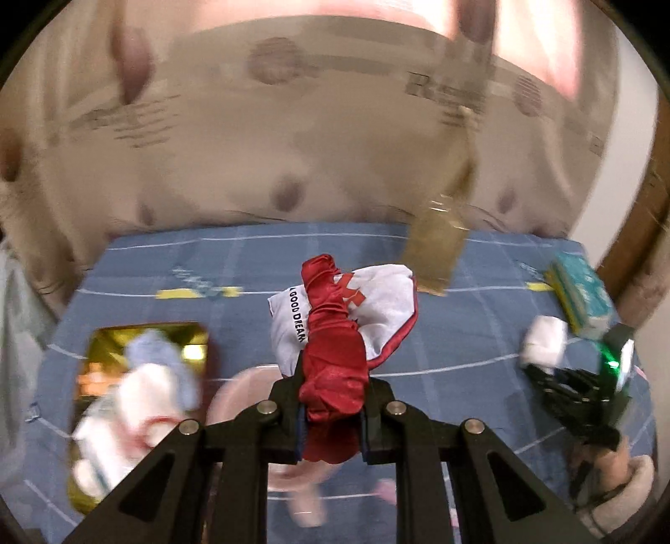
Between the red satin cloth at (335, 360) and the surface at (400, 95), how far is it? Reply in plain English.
The surface at (400, 95) and the red satin cloth at (335, 360) are 38.6 cm apart.

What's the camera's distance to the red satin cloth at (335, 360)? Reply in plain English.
The depth at the red satin cloth at (335, 360) is 9.0 cm.

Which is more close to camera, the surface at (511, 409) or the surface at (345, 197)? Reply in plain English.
Of the surface at (511, 409) and the surface at (345, 197), the one in front from the camera's view is the surface at (511, 409).

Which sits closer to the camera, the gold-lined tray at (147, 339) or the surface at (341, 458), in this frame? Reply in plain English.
In the depth comparison of the gold-lined tray at (147, 339) and the surface at (341, 458), the closer one is the surface at (341, 458).

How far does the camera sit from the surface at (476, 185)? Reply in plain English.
The surface at (476, 185) appears at a camera distance of 40.5 cm.

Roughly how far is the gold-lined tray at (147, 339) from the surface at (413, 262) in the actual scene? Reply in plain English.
From the gold-lined tray at (147, 339) to the surface at (413, 262) it is 33.6 cm.

